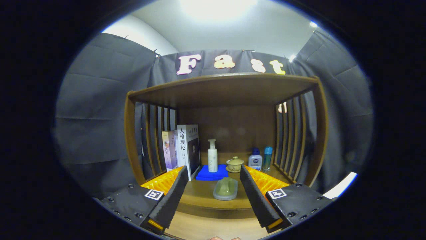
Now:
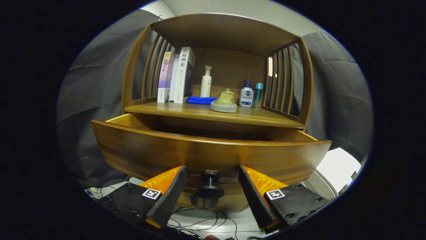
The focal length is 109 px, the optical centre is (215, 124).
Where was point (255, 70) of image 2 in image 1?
[264, 124]
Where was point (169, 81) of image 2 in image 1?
[175, 163]
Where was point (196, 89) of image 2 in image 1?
[205, 157]
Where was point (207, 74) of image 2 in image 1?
[212, 148]
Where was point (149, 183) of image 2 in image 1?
on the gripper
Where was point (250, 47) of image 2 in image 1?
[254, 101]
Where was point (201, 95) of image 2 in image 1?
[209, 168]
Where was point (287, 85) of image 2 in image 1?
[296, 151]
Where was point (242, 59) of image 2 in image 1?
[248, 115]
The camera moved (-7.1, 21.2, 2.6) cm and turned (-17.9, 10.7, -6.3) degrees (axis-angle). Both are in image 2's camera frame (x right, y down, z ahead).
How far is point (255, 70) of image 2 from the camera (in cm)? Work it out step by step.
Match in image 1: (264, 124)
Lens distortion: too large to triangulate
Depth by eye ≈ 51.5 cm
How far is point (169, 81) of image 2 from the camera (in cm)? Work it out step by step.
Match in image 1: (175, 163)
Lens distortion: too large to triangulate
Depth by eye ≈ 36.7 cm
